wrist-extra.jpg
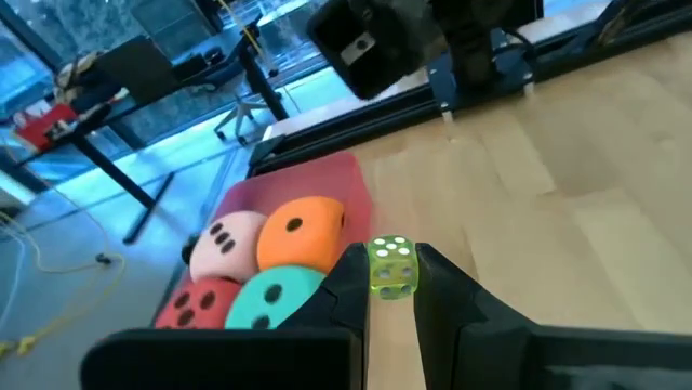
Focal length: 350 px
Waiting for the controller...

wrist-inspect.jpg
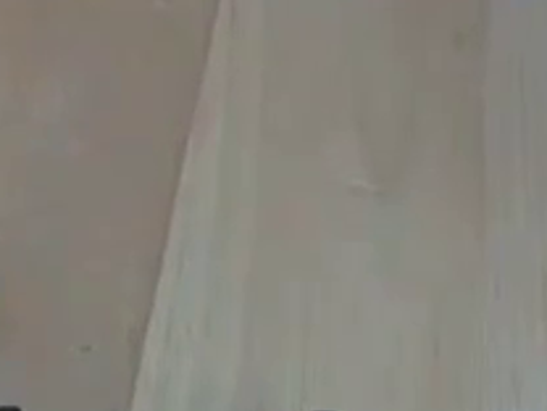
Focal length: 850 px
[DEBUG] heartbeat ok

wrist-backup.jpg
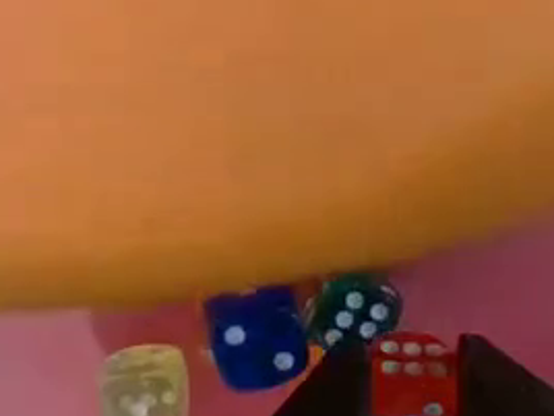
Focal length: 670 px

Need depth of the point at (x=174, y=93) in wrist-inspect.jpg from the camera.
13.3 cm.
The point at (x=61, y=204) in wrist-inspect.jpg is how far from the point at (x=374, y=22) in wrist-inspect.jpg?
6.1 cm.
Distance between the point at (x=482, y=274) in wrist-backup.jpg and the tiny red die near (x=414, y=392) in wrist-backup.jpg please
4.1 cm.
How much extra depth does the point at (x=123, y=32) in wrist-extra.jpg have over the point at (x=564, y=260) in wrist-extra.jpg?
234.9 cm.
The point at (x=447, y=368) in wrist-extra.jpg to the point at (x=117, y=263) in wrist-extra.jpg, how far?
270.5 cm.
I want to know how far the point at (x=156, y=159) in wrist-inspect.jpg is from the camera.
12.7 cm.
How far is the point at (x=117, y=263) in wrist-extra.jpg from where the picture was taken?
226.3 cm.
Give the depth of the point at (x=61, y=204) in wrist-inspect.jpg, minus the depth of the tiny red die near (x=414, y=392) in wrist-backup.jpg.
2.6 cm.
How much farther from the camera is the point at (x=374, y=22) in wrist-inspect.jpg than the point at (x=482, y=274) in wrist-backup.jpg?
2.1 cm.
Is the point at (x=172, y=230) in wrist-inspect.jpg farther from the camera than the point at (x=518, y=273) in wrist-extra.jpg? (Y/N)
N.
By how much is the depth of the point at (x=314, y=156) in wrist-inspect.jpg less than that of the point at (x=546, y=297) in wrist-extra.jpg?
14.0 cm.
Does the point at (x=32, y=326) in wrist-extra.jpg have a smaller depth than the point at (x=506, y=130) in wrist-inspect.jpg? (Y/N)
N.
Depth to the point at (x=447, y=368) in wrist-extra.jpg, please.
6.8 cm.
